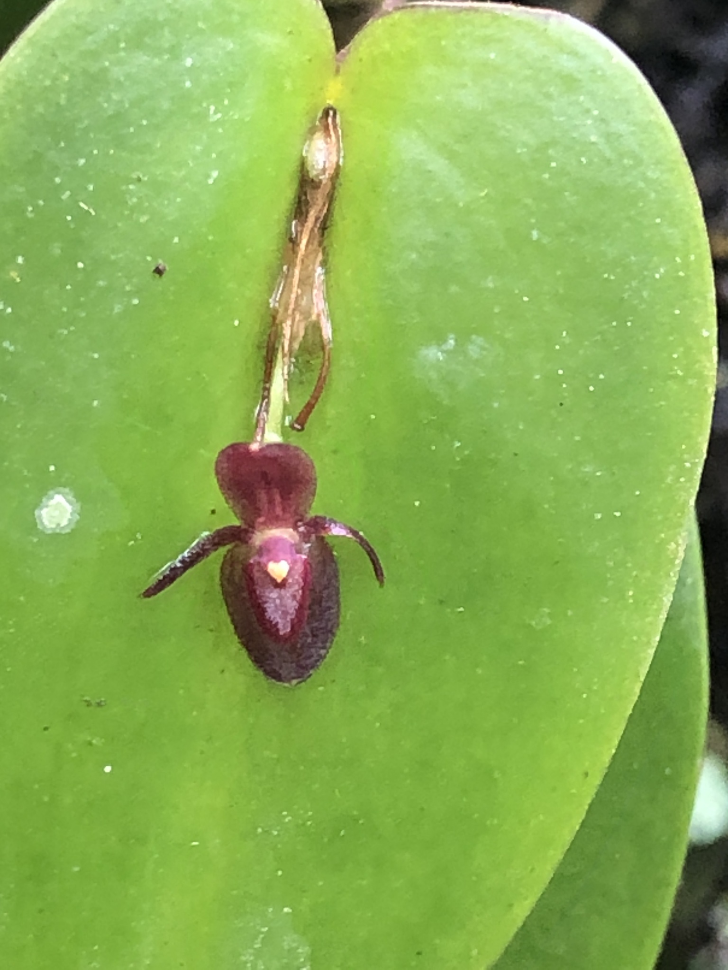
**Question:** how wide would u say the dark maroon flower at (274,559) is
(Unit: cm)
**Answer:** 1.2 cm

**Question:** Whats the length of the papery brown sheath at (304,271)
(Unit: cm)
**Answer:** 1.7 cm

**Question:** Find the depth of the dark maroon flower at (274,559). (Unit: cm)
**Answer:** 7.4 cm

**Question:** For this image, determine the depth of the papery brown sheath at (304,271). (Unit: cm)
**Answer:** 7.6 cm

